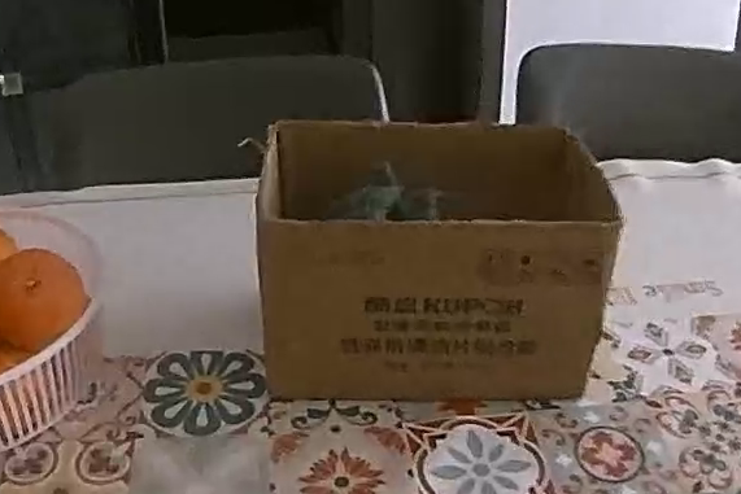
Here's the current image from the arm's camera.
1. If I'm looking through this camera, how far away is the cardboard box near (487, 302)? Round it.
20 inches
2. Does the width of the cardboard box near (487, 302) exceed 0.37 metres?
no
